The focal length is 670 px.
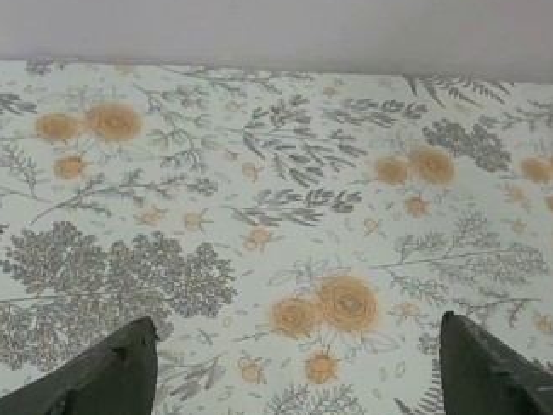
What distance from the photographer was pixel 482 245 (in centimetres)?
51.8

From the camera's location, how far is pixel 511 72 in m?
0.678

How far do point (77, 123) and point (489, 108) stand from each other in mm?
378

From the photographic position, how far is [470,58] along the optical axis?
2.139 feet

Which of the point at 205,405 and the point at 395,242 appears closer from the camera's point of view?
the point at 205,405

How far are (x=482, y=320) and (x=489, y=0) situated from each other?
0.301 m

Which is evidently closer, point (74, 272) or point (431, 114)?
point (74, 272)

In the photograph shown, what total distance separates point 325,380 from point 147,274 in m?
0.132

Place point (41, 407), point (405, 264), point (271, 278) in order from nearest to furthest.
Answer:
point (41, 407)
point (271, 278)
point (405, 264)

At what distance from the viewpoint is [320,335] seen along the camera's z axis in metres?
0.431

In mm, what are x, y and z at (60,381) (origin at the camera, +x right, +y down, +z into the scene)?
(-34, 28, 105)

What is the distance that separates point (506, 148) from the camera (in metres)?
0.604

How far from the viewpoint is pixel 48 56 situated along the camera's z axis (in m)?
0.535

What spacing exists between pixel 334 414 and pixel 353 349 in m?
0.049

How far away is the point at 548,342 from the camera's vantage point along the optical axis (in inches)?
18.56

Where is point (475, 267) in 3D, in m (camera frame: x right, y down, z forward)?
(0.152, 0.046, 0.502)

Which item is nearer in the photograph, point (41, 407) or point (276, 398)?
point (41, 407)

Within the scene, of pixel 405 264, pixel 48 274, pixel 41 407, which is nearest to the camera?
pixel 41 407

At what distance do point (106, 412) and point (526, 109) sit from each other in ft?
2.040

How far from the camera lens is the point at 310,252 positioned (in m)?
0.473

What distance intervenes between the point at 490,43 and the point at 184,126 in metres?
0.318

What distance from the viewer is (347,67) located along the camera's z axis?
0.621 meters

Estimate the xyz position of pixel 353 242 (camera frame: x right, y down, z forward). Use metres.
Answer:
(0.056, 0.026, 0.488)
